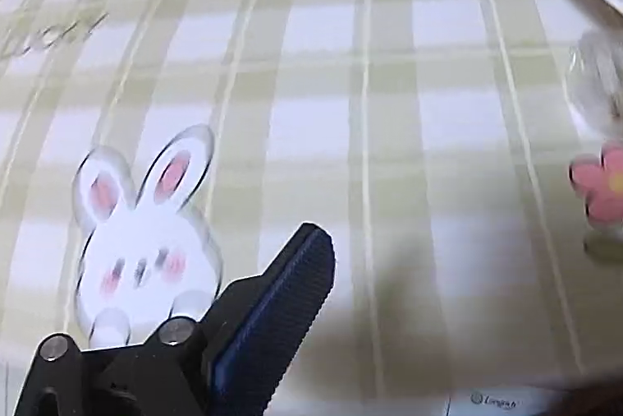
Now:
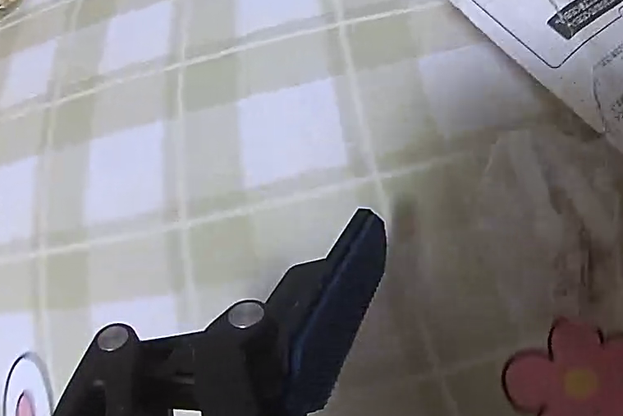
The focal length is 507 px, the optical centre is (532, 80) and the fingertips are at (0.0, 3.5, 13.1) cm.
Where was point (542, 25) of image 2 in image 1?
out of view
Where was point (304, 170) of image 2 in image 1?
[456, 42]
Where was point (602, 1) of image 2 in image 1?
out of view
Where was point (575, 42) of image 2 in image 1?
out of view
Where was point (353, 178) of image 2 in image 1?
[488, 50]
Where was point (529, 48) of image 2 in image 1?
out of view
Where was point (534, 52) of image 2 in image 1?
out of view
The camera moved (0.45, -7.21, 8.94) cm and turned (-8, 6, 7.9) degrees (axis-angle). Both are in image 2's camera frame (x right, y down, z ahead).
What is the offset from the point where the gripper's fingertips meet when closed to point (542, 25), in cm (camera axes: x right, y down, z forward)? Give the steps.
In image 1: out of view, so can't triangulate
Depth by eye ~ 16.0 cm
Right of the camera = (x - centre x) * depth / focal length = (542 - 532) * 16.0 / 507 = 0.3 cm
Down from the camera = (y - centre y) * depth / focal length = (25 - 80) * 16.0 / 507 = -1.7 cm
From the fingertips = (right, down, depth) - fingertips = (0.3, -1.7, 16.0) - (0.0, 3.5, 13.1) = (0.3, -5.2, 2.9) cm
Between the fingers? no
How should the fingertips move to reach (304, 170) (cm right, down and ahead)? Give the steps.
In image 1: (456, 42)
Lens distortion: large, but it has little effect on this depth
With the camera's turn undone = (456, 42) rotated by (8, -6, -7.9) degrees = (389, -17)
Parallax in y = -17 - 170 = -187 px
Pixels from centre = -17 - 80 = -97 px
Depth = (focal length * move down - pixels from centre * move ahead) / parallax = (507 * (-7.21) - (-97) * 8.94) / (-187) = (-3655.47 - (-867.18)) / (-187) = -2788.29 / (-187) = 14.9 cm
Right of the camera ~ -7.3 cm
Down from the camera ~ 2.9 cm
From the fingertips = (right, down, depth) - fingertips = (-7.3, 2.9, 14.9) - (0.0, 3.5, 13.1) = (-7.3, -0.6, 1.8) cm
Between the fingers? no
